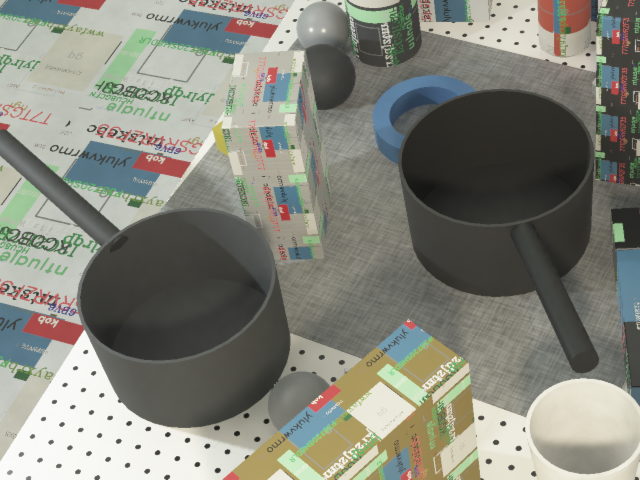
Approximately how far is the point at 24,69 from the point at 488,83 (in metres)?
1.591

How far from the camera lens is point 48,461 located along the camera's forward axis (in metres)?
1.178

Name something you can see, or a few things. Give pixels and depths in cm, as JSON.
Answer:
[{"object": "box", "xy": [278, 152], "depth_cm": 118.5}]

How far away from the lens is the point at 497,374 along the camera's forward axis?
1171 mm

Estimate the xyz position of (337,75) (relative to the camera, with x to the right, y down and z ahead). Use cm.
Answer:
(1.7, -16.3, 137.5)

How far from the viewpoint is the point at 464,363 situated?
3.232ft

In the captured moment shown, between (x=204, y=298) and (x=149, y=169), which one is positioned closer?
(x=204, y=298)

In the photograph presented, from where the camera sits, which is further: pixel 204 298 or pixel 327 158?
pixel 327 158

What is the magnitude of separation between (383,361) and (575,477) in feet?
0.513

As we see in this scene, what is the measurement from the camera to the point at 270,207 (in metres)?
1.238

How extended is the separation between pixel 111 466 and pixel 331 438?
281mm

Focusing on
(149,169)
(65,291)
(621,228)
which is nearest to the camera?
(621,228)

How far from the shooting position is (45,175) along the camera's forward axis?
4.097 feet

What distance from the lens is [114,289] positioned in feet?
4.049

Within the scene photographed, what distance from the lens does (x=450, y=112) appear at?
1.273 meters

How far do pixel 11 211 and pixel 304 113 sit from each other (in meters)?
1.429

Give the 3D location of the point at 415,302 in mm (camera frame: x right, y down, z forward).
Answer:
(85, 56, 1235)

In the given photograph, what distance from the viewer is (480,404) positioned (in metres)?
1.154
